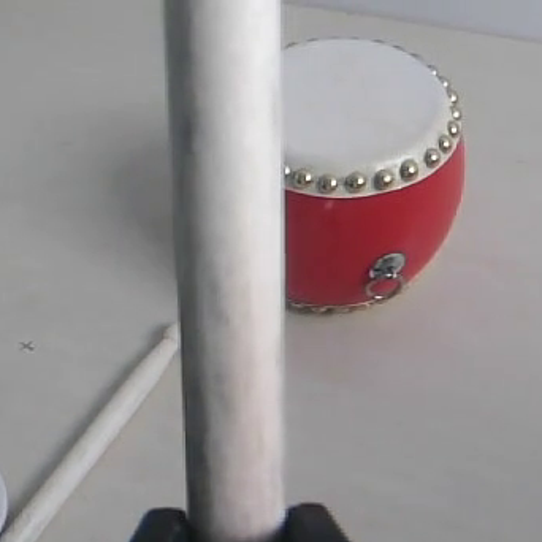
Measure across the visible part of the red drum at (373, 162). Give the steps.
Real size ≈ 13.9 cm
Edges: (372, 41), (376, 301)
Size in the image = √((376 − 372)² + (301 − 41)²) = 260 px
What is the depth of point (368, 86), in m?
0.40
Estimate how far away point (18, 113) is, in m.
0.57
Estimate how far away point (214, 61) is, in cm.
8.7
